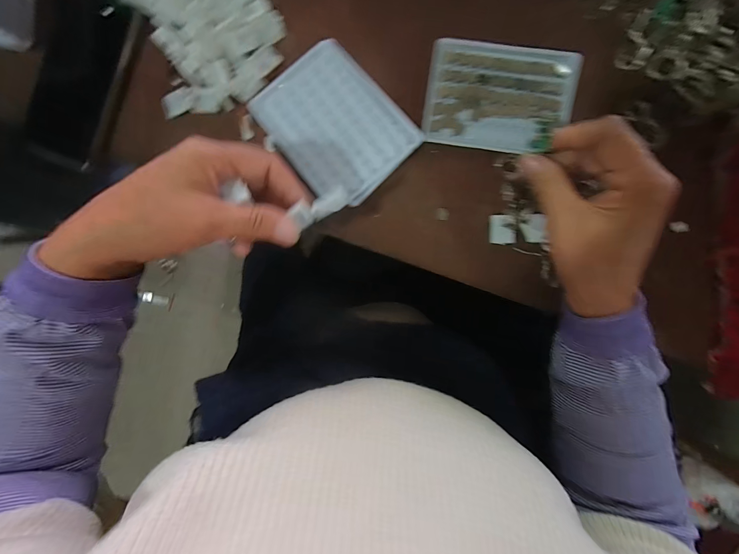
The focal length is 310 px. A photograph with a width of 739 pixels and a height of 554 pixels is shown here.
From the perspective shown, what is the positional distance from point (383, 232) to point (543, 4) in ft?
0.906

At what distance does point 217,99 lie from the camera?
30.6 centimetres

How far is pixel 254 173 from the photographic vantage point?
8.58 inches

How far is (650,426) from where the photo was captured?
0.801 ft

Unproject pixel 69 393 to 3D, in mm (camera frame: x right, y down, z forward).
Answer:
(-223, 87, 232)

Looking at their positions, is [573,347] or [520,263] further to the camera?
[520,263]

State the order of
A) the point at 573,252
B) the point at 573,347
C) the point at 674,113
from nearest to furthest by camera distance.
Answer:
the point at 573,252 → the point at 573,347 → the point at 674,113

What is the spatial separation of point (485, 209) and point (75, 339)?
1.115ft

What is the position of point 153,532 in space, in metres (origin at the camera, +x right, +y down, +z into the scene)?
(-0.099, 0.117, 0.142)

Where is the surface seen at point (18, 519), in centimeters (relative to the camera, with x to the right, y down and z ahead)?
(-21.2, 14.7, 18.8)

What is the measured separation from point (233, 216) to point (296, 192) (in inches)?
2.01

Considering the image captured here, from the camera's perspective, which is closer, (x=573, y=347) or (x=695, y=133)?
(x=573, y=347)

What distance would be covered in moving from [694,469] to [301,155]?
5.062 ft

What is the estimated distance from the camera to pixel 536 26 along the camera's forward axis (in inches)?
12.56

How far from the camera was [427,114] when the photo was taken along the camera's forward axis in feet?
0.977

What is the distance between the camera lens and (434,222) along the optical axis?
30.8 cm

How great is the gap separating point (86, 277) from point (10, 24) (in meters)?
0.308

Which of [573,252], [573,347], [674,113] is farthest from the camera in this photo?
[674,113]

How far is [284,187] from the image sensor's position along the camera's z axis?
0.757 feet

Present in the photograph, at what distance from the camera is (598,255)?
207 millimetres

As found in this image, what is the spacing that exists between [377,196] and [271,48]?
0.584 ft

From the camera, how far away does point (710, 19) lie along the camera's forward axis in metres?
0.263
